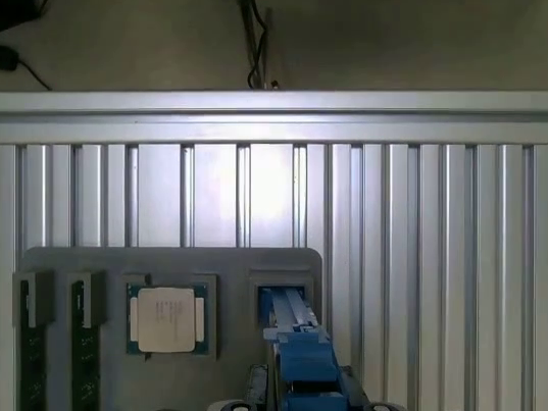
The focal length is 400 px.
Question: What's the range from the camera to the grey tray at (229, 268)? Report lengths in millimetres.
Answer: Looks like 271 mm.

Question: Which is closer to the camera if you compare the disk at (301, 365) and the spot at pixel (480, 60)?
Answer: The disk at (301, 365), by the look of it.

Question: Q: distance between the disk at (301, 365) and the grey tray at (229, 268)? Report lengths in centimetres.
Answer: Somewhere around 15.9 cm.

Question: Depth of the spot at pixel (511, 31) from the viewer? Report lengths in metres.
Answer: It's about 1.135 m away.

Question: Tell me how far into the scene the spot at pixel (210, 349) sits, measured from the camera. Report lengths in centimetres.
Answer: It's about 25.8 cm away.

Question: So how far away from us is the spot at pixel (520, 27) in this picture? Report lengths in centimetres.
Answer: It's about 113.7 cm away.

